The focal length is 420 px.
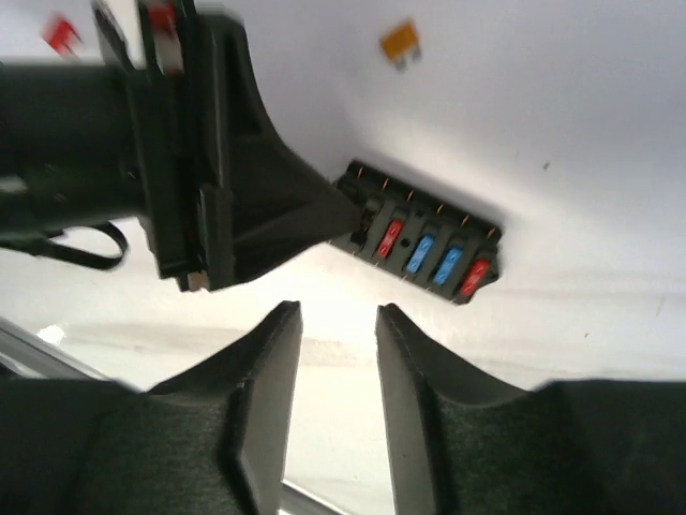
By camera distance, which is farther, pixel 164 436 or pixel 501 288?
pixel 501 288

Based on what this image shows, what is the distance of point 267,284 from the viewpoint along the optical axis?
0.281 metres

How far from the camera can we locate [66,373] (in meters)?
0.345

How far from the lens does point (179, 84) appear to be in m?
0.133

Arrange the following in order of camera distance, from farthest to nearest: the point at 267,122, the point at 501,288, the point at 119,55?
the point at 501,288
the point at 267,122
the point at 119,55

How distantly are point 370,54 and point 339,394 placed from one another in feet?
0.712

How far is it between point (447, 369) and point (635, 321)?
0.210 meters

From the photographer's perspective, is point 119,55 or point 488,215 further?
point 488,215

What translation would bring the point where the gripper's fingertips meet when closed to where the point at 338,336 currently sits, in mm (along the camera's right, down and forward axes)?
(0, 33, 133)

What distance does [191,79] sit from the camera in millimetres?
133

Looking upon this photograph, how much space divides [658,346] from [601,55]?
0.163m

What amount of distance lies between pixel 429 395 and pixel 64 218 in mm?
134

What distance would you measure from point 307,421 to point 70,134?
245 millimetres

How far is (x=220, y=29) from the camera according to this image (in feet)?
0.389

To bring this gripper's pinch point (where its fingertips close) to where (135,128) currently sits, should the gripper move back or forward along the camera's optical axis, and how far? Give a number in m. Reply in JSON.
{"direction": "back", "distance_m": 0.021}

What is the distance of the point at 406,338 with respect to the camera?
105 mm

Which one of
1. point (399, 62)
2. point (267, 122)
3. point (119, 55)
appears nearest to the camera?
point (119, 55)

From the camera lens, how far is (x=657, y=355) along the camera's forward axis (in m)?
0.241

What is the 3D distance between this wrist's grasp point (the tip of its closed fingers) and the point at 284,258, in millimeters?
54

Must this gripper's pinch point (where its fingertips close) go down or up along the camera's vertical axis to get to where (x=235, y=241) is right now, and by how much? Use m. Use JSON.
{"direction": "up", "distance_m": 0.025}

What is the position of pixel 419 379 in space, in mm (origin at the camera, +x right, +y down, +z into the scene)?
(14, 23, 80)

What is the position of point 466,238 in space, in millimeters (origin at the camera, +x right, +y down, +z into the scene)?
(65, -12, 227)

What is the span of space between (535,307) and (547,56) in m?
0.136

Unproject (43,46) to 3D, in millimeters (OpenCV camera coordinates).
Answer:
(-193, -136, 265)

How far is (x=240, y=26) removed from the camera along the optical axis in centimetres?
12.3

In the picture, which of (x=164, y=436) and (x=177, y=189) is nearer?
(x=164, y=436)

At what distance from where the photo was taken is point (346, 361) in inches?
11.25
